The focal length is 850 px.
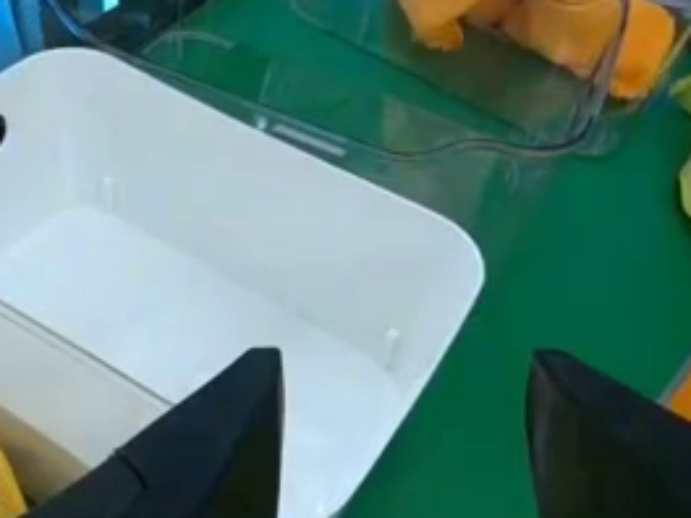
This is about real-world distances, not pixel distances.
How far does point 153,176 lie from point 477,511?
0.184 meters

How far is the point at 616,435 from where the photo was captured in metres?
0.079

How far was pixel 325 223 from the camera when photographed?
319 mm

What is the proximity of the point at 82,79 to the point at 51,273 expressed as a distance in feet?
0.268

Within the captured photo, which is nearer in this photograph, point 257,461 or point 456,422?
point 257,461

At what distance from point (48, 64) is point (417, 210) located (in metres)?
0.158

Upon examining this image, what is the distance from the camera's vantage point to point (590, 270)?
41.6 centimetres

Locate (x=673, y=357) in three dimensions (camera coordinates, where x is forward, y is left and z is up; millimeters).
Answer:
(387, -146, -44)

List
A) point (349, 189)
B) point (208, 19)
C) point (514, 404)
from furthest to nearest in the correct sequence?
point (208, 19) → point (514, 404) → point (349, 189)

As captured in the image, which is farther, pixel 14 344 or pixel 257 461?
pixel 14 344

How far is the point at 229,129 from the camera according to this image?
31.6 centimetres

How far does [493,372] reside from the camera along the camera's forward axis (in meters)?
0.361

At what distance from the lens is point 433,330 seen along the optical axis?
0.280 metres

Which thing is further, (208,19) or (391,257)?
(208,19)

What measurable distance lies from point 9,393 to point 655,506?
0.209 metres

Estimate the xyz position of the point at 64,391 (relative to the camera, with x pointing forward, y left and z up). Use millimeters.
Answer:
(225, 76, -36)

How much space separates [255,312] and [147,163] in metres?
0.076

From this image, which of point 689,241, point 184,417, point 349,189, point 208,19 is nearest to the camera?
point 184,417

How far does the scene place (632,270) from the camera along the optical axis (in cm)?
42.2

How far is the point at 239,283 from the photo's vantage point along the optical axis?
36.2 cm

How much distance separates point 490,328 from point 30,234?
205 mm

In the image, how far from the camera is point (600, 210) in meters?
0.450

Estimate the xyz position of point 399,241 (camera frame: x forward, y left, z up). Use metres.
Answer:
(0.306, -0.019, 0.006)
